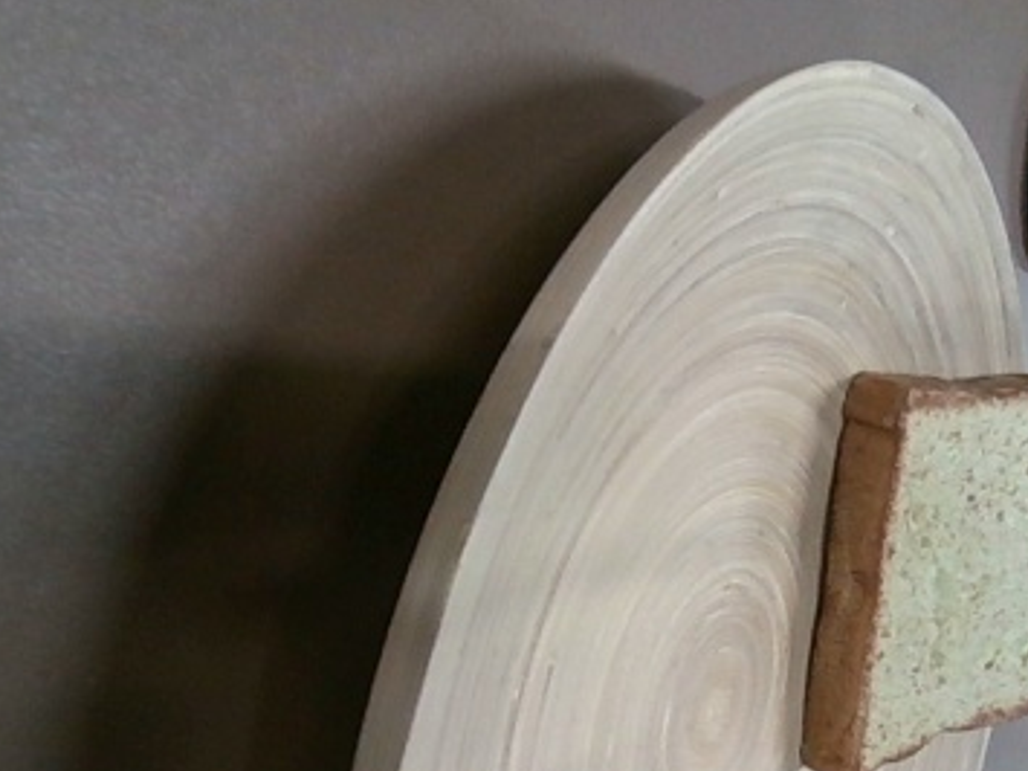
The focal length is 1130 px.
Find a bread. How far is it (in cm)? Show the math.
Pixel: (991, 494)
Endpoints: (961, 728), (1004, 377)
Apparent span = sqrt((1004 - 961)^2 + (728 - 377)^2) = 354 px
Real span ≈ 10.8 cm
Depth = focal length * real span / apparent span = 1130 * 10.8 / 354 = 34.5 cm
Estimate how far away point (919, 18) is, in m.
0.34
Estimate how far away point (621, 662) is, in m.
0.24
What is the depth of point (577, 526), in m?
0.21
